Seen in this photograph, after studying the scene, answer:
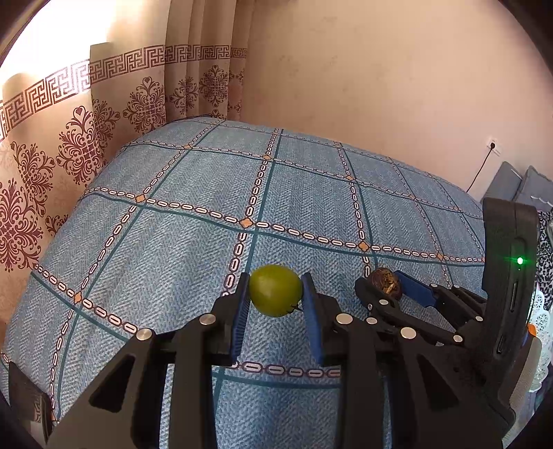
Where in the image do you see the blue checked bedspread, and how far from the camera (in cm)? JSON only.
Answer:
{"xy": [193, 248], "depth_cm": 17.6}

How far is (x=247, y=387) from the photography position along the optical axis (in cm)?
11.1

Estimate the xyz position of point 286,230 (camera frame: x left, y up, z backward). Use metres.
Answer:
(-0.012, -0.004, -0.209)

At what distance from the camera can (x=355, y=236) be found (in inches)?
8.77

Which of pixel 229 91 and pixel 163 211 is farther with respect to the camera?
pixel 229 91

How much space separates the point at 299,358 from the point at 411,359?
9.9 centimetres

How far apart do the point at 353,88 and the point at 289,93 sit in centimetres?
30.6

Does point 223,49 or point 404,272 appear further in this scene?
point 223,49

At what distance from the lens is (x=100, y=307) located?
0.118 meters

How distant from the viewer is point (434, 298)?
5.25 inches

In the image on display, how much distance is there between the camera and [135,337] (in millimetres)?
62

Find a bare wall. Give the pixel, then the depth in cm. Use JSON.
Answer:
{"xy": [380, 86], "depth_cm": 74.7}

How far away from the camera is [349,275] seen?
0.189 m

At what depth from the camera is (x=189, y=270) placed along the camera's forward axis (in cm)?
16.2

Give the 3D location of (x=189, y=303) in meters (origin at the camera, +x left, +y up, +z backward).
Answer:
(0.064, -0.058, -0.144)

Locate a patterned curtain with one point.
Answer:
(86, 145)

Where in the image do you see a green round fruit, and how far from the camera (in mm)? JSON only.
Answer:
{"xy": [274, 292], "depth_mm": 104}

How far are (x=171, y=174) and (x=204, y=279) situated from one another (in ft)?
0.502

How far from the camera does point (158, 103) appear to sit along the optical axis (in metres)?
0.350

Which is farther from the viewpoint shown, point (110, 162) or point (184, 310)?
point (110, 162)

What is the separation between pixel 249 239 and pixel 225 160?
0.448 ft
